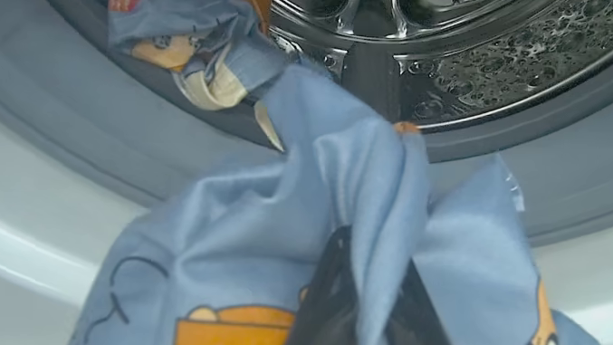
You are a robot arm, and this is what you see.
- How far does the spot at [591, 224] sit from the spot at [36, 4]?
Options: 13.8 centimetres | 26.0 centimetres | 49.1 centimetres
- 26.0 centimetres
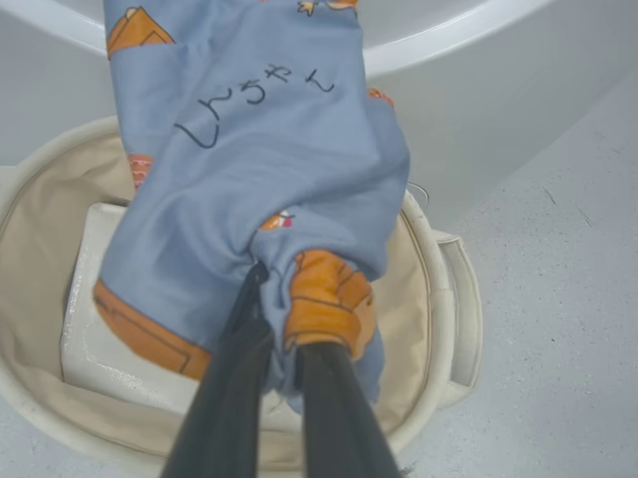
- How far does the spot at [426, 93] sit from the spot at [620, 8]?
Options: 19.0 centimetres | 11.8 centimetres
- 11.8 centimetres
